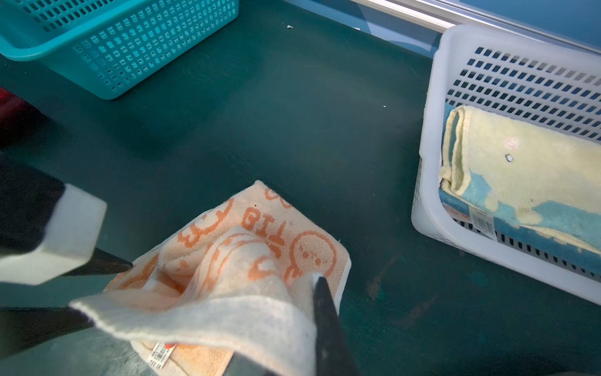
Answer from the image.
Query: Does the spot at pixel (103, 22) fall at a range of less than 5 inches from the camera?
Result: nope
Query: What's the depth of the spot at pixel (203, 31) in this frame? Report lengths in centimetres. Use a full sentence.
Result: The distance from the camera to the spot at pixel (203, 31) is 36.2 centimetres.
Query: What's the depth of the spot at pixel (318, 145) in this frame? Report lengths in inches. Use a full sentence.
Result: The depth of the spot at pixel (318, 145) is 12.0 inches.
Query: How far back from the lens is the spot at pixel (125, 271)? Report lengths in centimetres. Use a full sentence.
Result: The spot at pixel (125, 271) appears at a camera distance of 18.6 centimetres.
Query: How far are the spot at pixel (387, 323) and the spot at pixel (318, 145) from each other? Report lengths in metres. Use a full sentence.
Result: Measured point to point, the spot at pixel (387, 323) and the spot at pixel (318, 145) are 0.212 metres apart.
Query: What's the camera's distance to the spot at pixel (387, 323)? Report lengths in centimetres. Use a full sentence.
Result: Looking through the camera, the spot at pixel (387, 323) is about 21.8 centimetres away.
